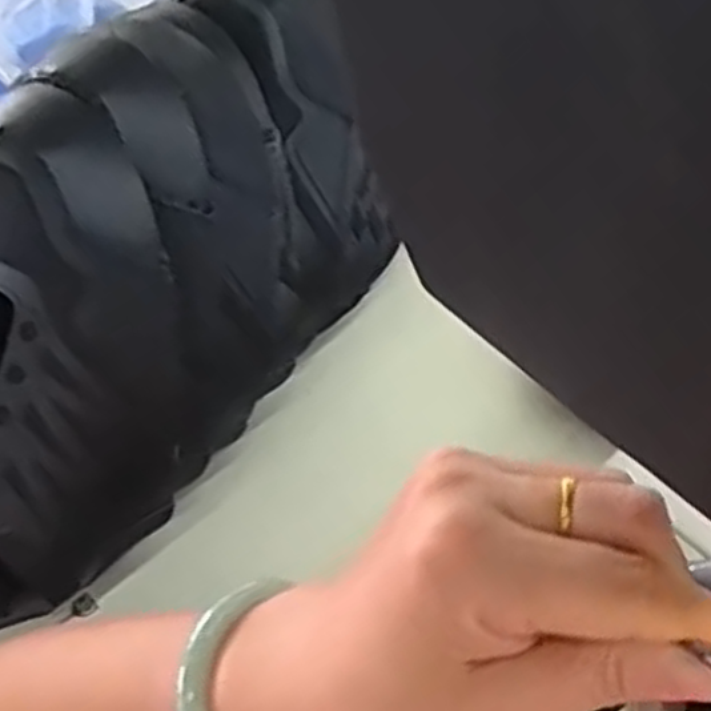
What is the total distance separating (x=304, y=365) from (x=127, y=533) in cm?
15.2

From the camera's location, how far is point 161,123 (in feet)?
1.440

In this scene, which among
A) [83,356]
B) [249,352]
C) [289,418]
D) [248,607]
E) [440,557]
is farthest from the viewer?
[289,418]

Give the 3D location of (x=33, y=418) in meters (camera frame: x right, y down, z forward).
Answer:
(-0.131, 0.026, 0.411)

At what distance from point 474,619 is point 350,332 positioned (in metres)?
0.372

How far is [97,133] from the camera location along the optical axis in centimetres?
42.3

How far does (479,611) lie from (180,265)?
0.240 m

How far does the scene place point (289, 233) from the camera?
1.603 ft

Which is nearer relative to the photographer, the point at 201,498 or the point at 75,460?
the point at 75,460

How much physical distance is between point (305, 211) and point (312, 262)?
0.088 feet

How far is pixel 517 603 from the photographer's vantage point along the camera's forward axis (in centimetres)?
20.8

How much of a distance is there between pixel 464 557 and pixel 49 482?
263 millimetres

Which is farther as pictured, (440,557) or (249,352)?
(249,352)

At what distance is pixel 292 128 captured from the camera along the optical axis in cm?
49.6

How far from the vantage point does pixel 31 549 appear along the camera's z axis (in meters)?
0.429

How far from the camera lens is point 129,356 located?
0.405 meters

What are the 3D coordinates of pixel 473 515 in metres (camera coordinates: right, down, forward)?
(0.026, 0.035, 0.215)

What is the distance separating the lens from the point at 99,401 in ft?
1.352

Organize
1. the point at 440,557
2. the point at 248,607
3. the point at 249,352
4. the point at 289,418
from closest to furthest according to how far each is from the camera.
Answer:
the point at 440,557, the point at 248,607, the point at 249,352, the point at 289,418

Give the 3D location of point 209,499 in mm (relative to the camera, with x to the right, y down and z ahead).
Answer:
(-75, 74, 507)

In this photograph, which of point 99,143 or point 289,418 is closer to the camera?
point 99,143

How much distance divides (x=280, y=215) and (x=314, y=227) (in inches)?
1.25

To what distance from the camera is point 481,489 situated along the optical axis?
22.7 cm
